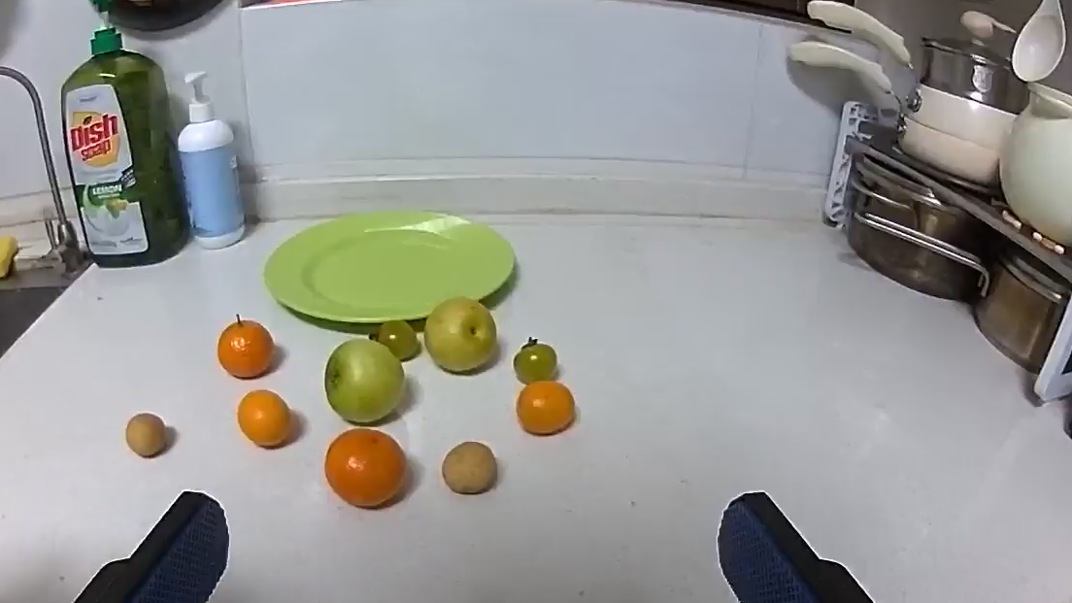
Query: The green apple at (x=365, y=379) — how wide is it in reality? Reply in plain English.
Result: A gripper closing on the green apple at (x=365, y=379) needs an opening of about 0.050 m.
Query: From the camera, how far is the green dish soap bottle? Reply in plain English.
Result: Measured from the camera, the green dish soap bottle is 0.490 m away.
Query: Report the depth value at the green apple at (x=365, y=379). Reply in plain English.
Result: In camera coordinates, the green apple at (x=365, y=379) has a depth of 0.344 m.
